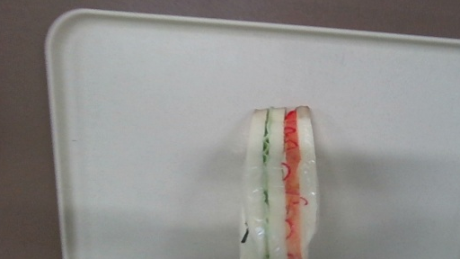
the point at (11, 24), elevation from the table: 0.0 cm
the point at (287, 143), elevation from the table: 4.9 cm
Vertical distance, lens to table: 29.4 cm
